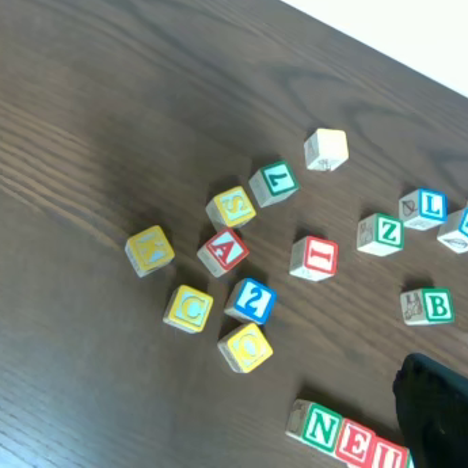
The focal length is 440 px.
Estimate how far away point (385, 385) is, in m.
0.399
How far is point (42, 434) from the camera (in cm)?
33.5
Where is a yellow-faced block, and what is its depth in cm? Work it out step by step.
Location: (190, 307)
Edges: (180, 329), (197, 290)
Apparent size = √((197 − 180)² + (329 − 290)²) = 43 px
Real size ≈ 3.3 cm
Depth = focal length × real size / apparent size = 440 × 3.3 / 43 = 33.8 cm
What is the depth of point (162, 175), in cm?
41.6
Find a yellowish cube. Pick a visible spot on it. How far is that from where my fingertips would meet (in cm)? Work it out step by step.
Where the fingertips would meet: pixel (175, 380), depth ≈ 9.5 cm
Yellowish cube: pixel (147, 246), depth ≈ 36.3 cm
Ahead = object depth − fingertip depth = 36.3 − 9.5 = 26.8 cm
Right of the fingertips ≈ -2.6 cm
Down from the fingertips ≈ -1.6 cm
Total distance = √(ahead² + right² + down²) = √(26.8² + (-2.6)² + (-1.6)²) = 27.0 cm
